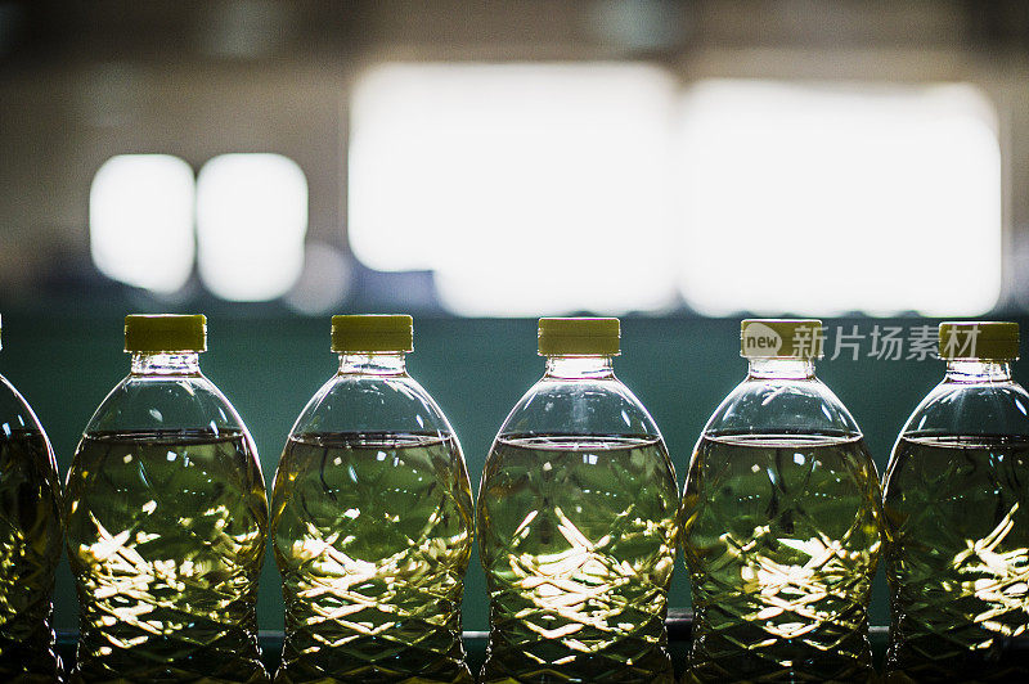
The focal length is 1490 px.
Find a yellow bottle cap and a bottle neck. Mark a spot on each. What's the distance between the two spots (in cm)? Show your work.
Yellow bottle cap: at (781, 338), depth ≈ 55.9 cm
Bottle neck: at (580, 367), depth ≈ 59.1 cm
Offset across the image ≈ 7.4 cm
Depth offset = 59.1 - 55.9 = 3.2 cm
Total distance = √(offset across the image² + depth offset²) = √(7.4² + 3.2²) = 8.1 cm
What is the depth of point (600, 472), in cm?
57.0
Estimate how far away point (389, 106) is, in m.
0.786
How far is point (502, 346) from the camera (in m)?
0.663
